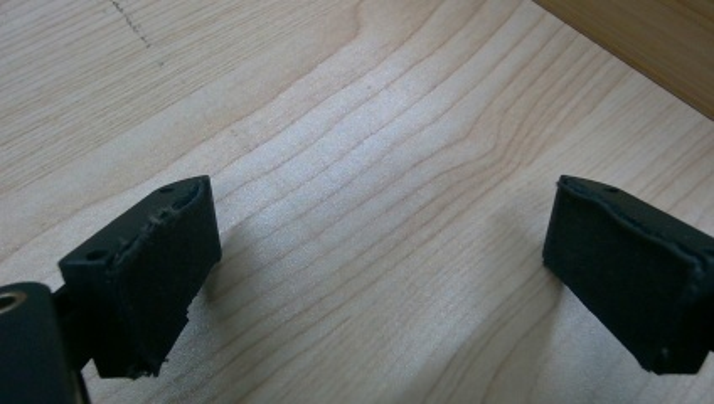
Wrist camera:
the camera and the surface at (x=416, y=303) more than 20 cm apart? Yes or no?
No.

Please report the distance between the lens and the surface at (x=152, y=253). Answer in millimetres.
65 mm.

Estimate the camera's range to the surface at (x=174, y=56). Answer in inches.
4.9 in.

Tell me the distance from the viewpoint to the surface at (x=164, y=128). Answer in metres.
0.113 m.

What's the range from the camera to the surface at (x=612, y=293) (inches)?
2.8 in.

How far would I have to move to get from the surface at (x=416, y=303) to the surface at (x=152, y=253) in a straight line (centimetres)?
6.1 cm.

